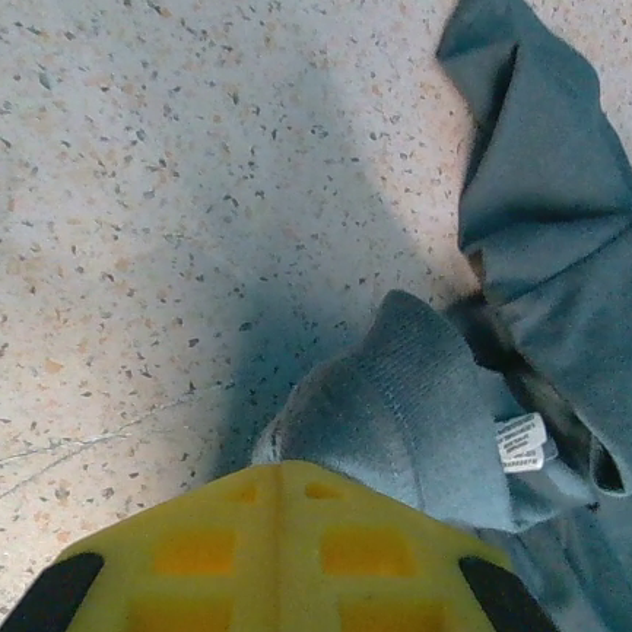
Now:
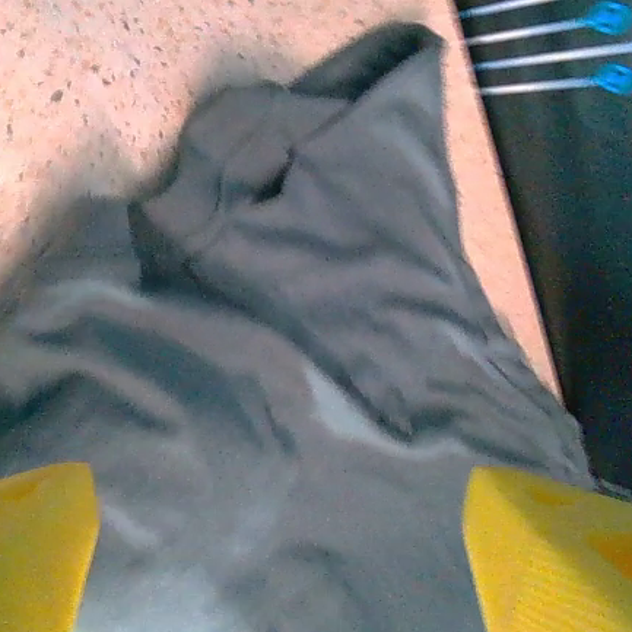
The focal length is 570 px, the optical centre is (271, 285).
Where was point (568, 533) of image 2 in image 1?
on the gripper
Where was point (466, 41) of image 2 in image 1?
out of view
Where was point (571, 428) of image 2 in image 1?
out of view
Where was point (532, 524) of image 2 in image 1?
on the gripper
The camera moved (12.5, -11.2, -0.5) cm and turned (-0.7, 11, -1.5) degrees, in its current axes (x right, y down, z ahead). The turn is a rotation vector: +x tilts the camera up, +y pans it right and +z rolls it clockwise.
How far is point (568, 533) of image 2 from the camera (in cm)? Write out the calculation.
Match in image 1: it moves with the camera, so can't triangulate
Estimated depth ≈ 6.8 cm
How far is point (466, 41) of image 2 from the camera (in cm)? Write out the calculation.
Match in image 1: out of view, so can't triangulate
Estimated depth ≈ 37.3 cm
